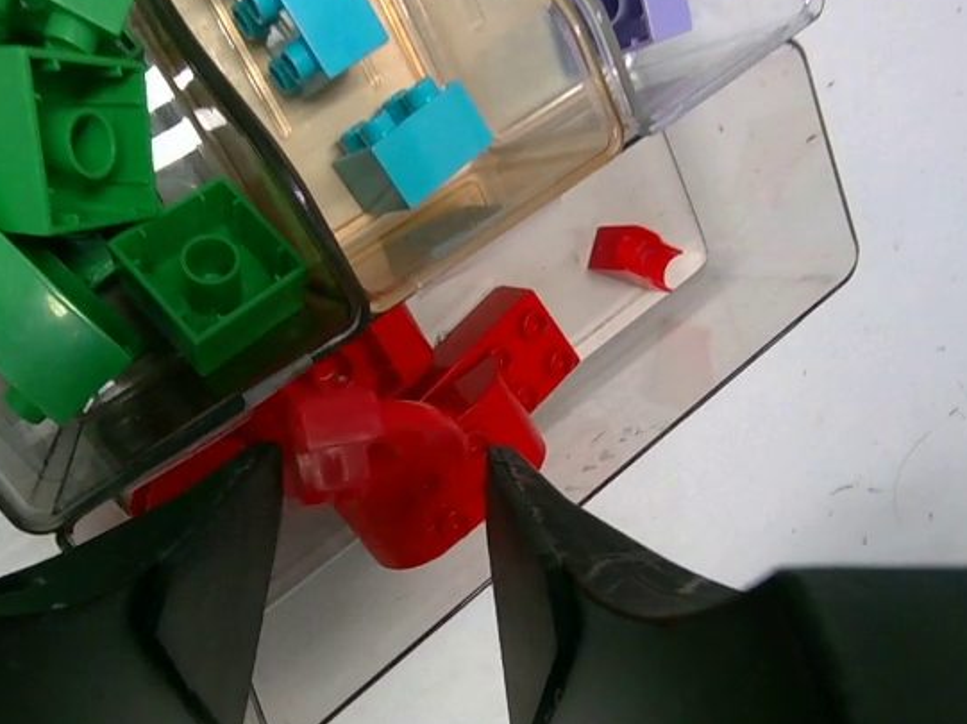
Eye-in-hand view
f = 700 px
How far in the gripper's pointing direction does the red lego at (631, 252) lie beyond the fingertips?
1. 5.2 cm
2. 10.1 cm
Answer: 2
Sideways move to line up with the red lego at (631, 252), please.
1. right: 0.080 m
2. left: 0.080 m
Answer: 1
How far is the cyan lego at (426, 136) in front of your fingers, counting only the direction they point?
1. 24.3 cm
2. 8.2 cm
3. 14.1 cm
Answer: 2
